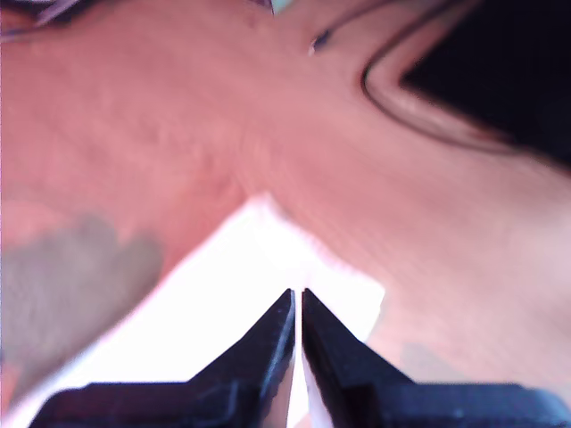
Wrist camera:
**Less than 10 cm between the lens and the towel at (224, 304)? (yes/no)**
no

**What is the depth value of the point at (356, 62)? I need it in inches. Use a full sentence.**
The point at (356, 62) appears at a camera distance of 14.4 in.

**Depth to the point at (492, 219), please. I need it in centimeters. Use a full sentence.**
The point at (492, 219) lies at roughly 27.4 cm from the camera.

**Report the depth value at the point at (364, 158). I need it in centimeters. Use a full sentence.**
The camera is separated from the point at (364, 158) by 31.3 cm.

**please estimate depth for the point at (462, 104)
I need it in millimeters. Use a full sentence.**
The camera is separated from the point at (462, 104) by 318 mm.

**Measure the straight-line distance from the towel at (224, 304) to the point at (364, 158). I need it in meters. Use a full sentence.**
Going straight from the towel at (224, 304) to the point at (364, 158) covers 0.152 m.

